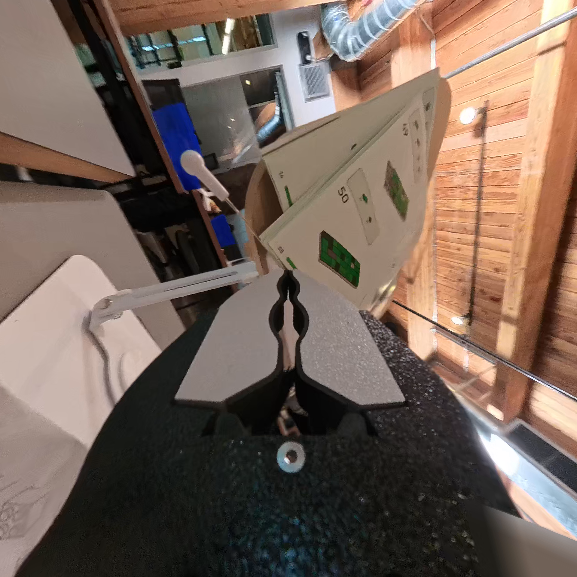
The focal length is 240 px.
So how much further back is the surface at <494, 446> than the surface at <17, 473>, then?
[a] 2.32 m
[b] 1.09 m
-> a
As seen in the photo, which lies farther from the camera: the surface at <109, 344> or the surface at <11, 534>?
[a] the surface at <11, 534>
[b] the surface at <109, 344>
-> b
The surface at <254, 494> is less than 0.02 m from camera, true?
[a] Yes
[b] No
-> b
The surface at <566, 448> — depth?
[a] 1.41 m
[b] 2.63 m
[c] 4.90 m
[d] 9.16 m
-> b
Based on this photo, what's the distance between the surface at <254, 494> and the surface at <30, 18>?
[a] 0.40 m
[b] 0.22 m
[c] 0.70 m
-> a
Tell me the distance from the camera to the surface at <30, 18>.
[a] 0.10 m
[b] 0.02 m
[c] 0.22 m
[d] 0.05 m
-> c
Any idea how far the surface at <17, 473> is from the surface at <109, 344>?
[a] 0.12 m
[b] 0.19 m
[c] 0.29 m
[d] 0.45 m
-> a
